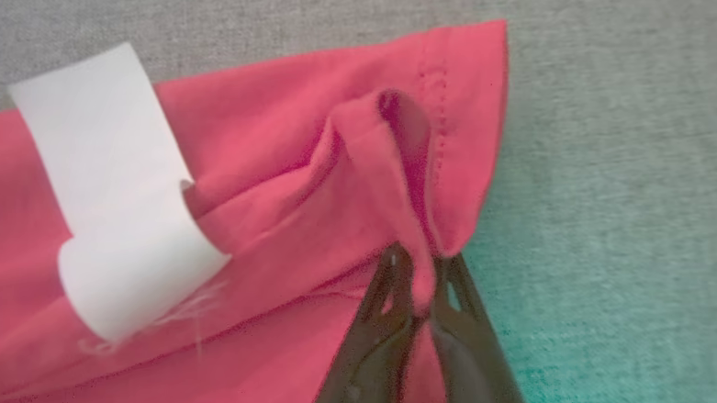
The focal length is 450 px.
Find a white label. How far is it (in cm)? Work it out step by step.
Position in the image: (110, 191)
Edge pixels: (62, 214), (184, 160)
Size in pixels = √((184 − 62)² + (214 − 160)²) = 133 px
Actual size ≈ 2.7 cm
Distance = focal length × actual size / size in pixels = 450 × 2.7 / 133 = 9.1 cm
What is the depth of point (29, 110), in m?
0.09
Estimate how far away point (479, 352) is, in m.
0.07
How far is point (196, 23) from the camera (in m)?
0.12
